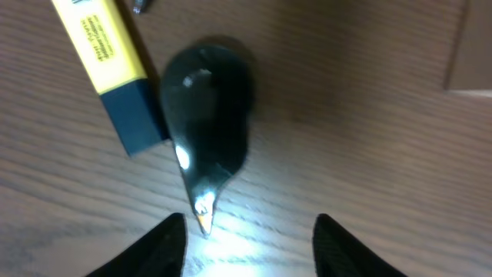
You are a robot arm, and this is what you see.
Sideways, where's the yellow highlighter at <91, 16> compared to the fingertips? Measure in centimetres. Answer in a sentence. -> Taken left-right from the claw, the yellow highlighter at <91, 16> is located 7.1 centimetres to the left.
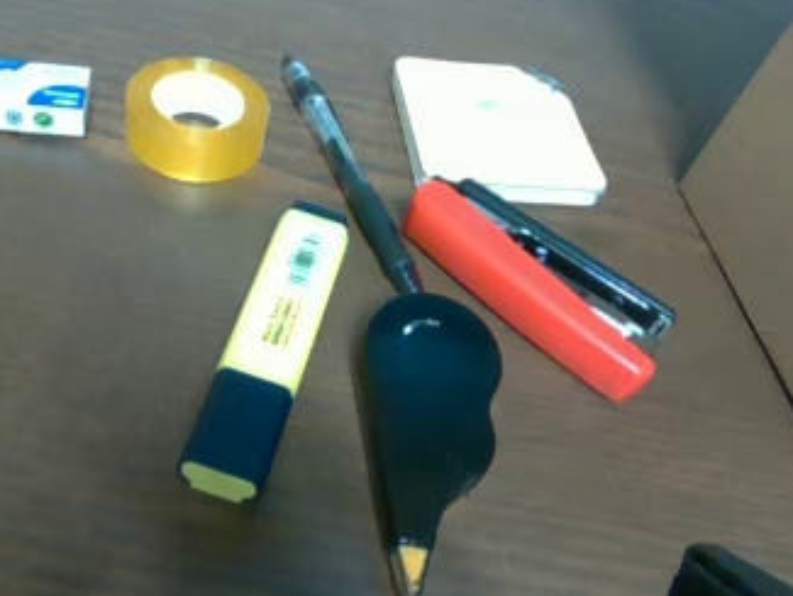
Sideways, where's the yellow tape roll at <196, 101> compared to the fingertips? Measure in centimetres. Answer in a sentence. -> Taken left-right from the claw, the yellow tape roll at <196, 101> is located 3.9 centimetres to the left.
